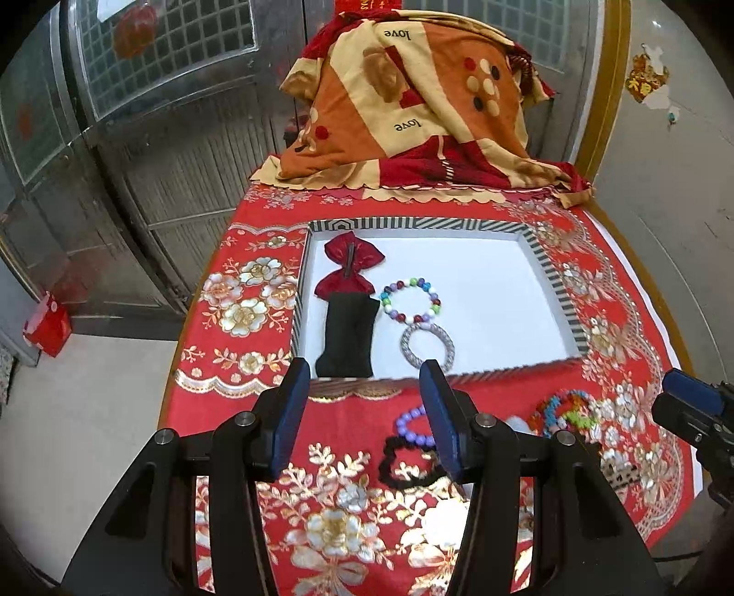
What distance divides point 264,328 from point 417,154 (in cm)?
44.7

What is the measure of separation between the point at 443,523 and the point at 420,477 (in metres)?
0.053

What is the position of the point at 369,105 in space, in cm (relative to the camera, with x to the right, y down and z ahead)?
(1.3, -39.7, 47.9)

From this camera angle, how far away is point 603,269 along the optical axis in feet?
1.211

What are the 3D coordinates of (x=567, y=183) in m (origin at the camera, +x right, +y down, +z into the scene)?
(0.493, -0.281, 0.507)

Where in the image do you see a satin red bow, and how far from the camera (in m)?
[350,271], 0.342 m

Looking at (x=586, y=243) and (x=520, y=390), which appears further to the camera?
(x=586, y=243)

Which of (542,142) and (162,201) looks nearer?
(542,142)

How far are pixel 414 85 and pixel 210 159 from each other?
628 millimetres

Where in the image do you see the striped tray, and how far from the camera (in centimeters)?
(557, 293), 31.2 centimeters

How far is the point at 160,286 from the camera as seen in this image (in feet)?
3.537

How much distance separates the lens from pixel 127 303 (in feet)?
3.864

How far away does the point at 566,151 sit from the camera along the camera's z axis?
2.173 ft

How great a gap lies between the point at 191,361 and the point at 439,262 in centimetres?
33.8

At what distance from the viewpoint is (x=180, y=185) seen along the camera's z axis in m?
0.759

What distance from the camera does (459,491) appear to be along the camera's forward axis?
204 millimetres

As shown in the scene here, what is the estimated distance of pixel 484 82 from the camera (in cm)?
43.8

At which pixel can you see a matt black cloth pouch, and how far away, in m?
(348, 337), 0.266 m

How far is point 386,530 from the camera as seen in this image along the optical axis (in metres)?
0.186

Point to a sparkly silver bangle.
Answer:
[427, 345]

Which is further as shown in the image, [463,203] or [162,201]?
[162,201]
